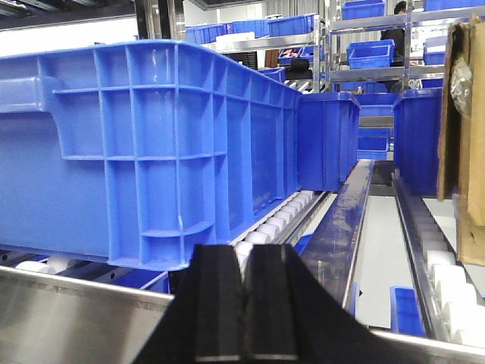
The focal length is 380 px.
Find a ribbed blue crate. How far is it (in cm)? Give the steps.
Pixel: (126, 138)
Edge pixels: (150, 41), (150, 268)
Size in pixels = 268 - 41 = 227 px
True size ≈ 16.1 cm
Depth = focal length × true size / size in pixels = 380 × 16.1 / 227 = 27.0 cm
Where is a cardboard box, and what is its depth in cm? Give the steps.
Pixel: (462, 136)
Edge pixels: (461, 23), (461, 259)
Size in pixels = 259 - 23 = 236 px
True size ≈ 19.6 cm
Depth = focal length × true size / size in pixels = 380 × 19.6 / 236 = 31.6 cm
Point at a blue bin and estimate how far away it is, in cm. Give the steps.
Pixel: (327, 115)
Edge pixels: (328, 92), (328, 190)
Size in pixels = 190 - 92 = 98 px
True size ≈ 16.9 cm
Depth = focal length × true size / size in pixels = 380 × 16.9 / 98 = 65.5 cm
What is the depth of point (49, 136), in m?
0.30
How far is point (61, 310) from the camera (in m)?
0.23
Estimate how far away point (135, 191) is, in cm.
28.3
